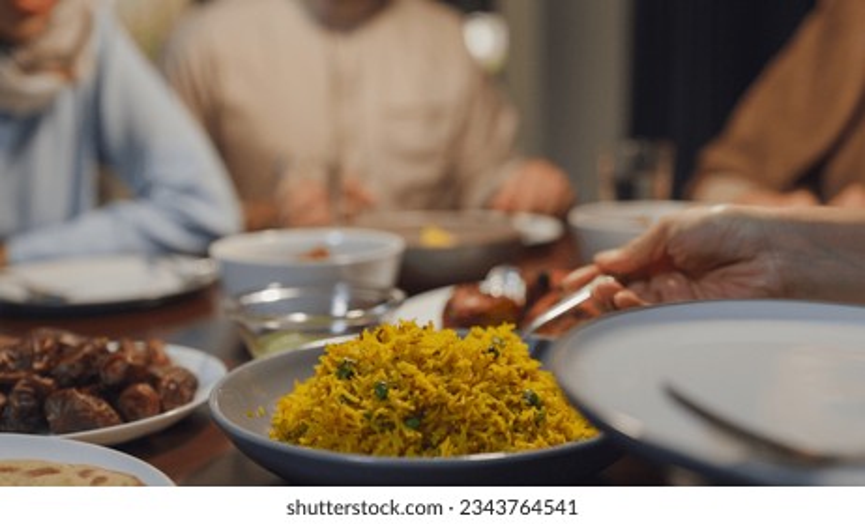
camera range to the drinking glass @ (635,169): 67.0 in
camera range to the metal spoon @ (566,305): 42.6 in
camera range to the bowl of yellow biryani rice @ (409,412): 35.0 in
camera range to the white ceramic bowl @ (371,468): 33.2 in
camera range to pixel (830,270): 41.8 in
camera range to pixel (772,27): 96.9 in
